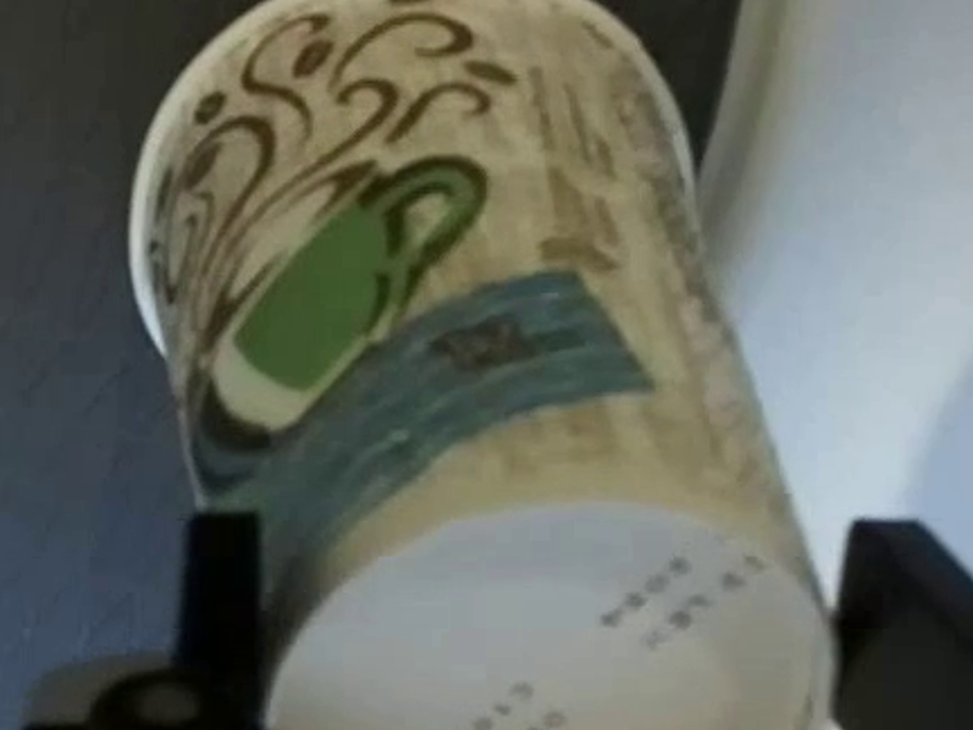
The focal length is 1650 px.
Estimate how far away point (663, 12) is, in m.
0.244
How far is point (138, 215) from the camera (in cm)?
24.7
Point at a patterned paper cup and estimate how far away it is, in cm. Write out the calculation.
Location: (420, 257)
Edges: (247, 508), (739, 363)
Size in pixels = √((739 - 247)² + (508 - 363)²) = 513 px
Physical size ≈ 5.3 cm
Depth = focal length · physical size / size in pixels = 1650 · 5.3 / 513 = 17.0 cm
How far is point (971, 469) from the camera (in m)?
0.314
